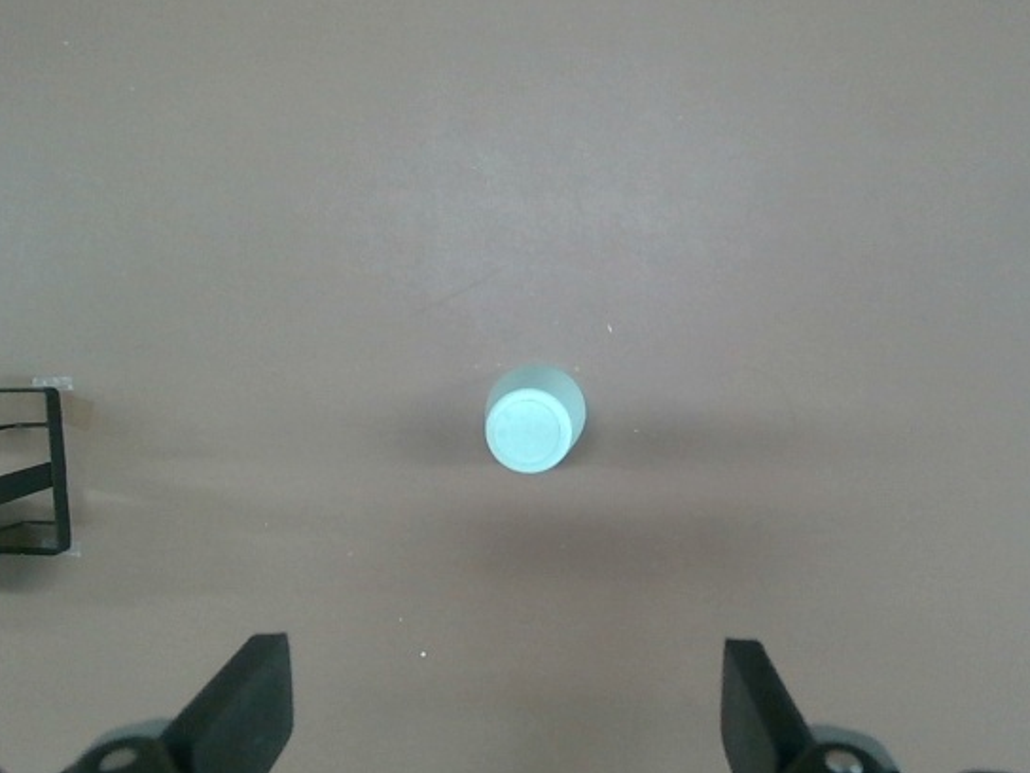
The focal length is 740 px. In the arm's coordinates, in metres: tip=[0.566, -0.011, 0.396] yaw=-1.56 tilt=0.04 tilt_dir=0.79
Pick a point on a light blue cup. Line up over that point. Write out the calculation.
Light blue cup: pixel (534, 404)
Spot straight below the gripper: (554, 437)
Gap right in the image ≈ -0.012 m
Gap up in the image ≈ 0.022 m
Image right, in the arm's axes = (cos(yaw), sin(yaw)) = (cos(-1.56), sin(-1.56)) = (0.011, -1.000)
Image up, in the arm's axes = (-sin(yaw), cos(yaw)) = (1.000, 0.011)
Move = gap right × image right + gap up × image up = -0.012 × (0.011, -1.000) + 0.022 × (1.000, 0.011) = (0.022, 0.012) m
New position = tip + move = (0.566, -0.011) + (0.022, 0.012) = (0.588, 0.001) m
Length of the move = √(0.022² + 0.012²) = 0.025 m
Lined up before the move (within 0.02 m)? 0.025 ≥ 0.02, so no
